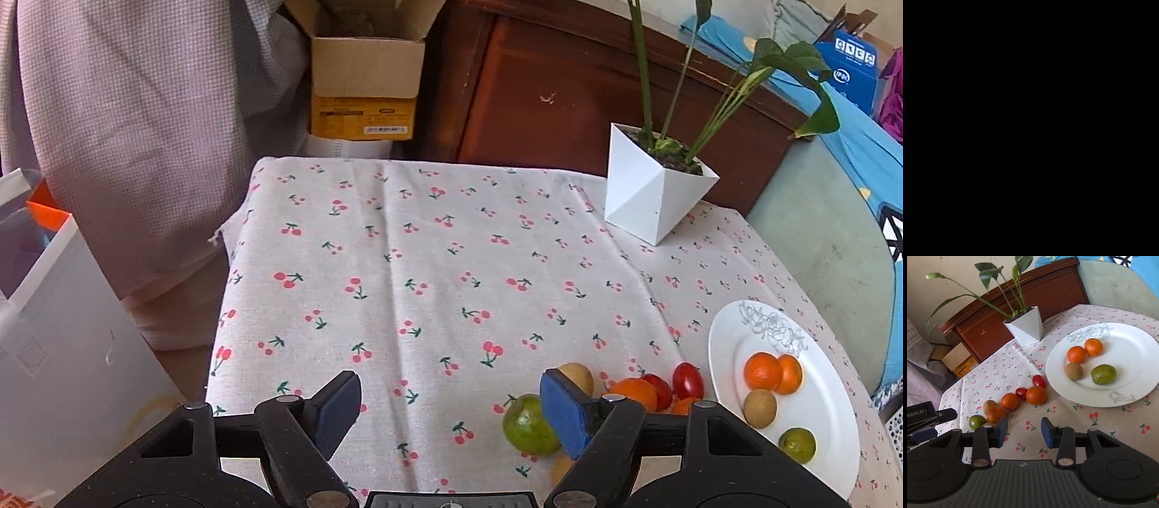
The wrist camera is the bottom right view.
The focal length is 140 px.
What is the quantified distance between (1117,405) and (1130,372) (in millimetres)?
67

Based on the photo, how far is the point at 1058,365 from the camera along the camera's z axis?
24.5 cm

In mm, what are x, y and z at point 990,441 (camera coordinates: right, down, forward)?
(-28, 40, 88)

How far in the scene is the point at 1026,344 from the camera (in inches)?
15.19

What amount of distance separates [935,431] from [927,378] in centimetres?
34.6

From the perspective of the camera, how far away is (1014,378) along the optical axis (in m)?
0.297

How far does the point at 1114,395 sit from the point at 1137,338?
5.34 inches

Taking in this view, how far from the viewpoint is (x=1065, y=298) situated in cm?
41.9

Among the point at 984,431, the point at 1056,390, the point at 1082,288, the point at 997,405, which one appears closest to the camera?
the point at 984,431

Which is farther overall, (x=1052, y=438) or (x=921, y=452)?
(x=1052, y=438)

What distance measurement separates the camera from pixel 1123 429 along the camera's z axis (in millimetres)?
134

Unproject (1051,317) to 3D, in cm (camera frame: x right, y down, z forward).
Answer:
(6.4, -21.2, 43.9)

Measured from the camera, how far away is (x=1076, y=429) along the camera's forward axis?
0.165 meters

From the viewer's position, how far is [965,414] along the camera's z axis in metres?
0.280

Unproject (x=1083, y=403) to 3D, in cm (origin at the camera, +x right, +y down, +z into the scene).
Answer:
(6.2, 2.5, 16.8)

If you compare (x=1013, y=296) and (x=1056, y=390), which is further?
(x=1013, y=296)

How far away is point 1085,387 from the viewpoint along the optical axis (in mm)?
191

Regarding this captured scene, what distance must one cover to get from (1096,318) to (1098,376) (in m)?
0.232

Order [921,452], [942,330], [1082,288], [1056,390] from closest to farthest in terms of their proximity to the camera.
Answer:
[921,452] → [1056,390] → [942,330] → [1082,288]

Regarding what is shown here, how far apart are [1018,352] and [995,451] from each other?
0.264m

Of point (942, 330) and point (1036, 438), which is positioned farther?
point (942, 330)

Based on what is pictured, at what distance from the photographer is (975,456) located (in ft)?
0.190

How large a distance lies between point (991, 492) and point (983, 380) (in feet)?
1.101
